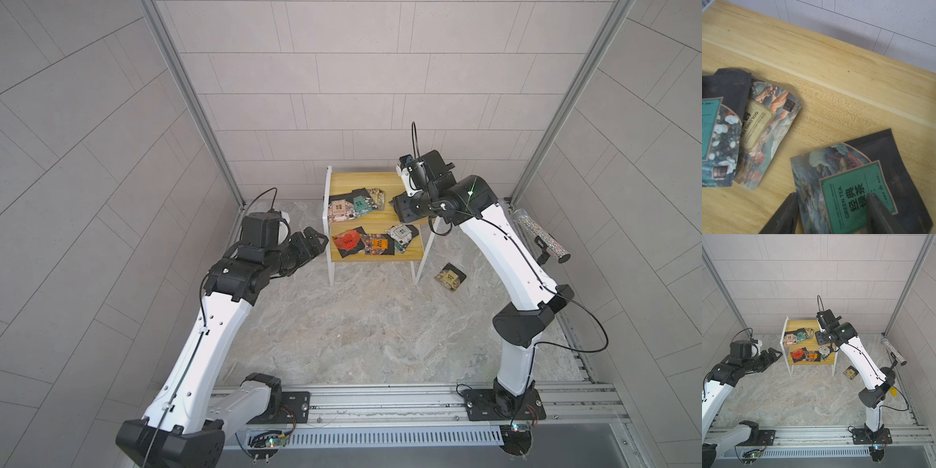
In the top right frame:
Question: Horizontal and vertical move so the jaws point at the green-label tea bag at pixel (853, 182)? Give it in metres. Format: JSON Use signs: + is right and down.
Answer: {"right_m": 0.015, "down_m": -0.009}

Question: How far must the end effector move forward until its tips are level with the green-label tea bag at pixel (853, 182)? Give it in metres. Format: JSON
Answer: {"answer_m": 0.006}

